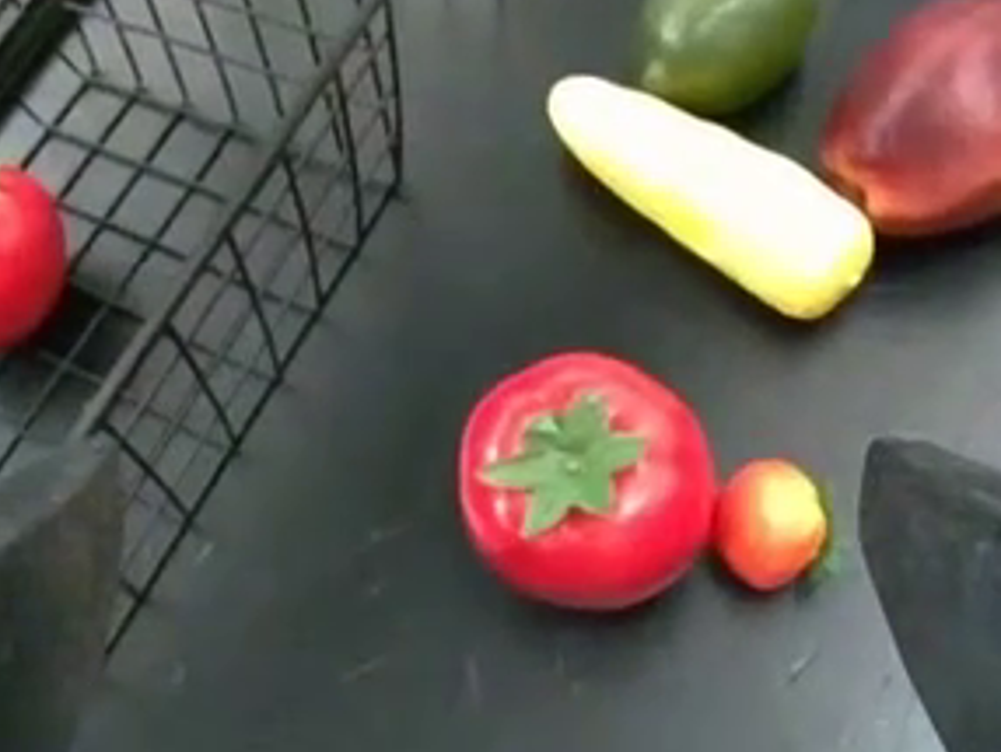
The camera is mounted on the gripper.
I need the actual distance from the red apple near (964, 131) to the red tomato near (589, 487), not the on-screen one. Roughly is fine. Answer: Approx. 16 cm
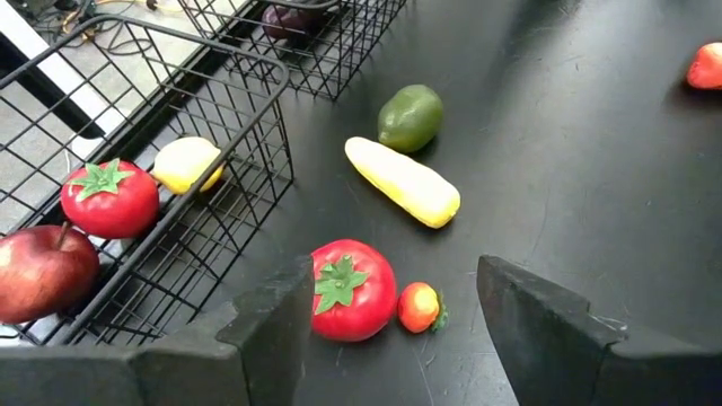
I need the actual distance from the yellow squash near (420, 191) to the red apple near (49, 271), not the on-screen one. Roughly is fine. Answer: Approx. 29 cm
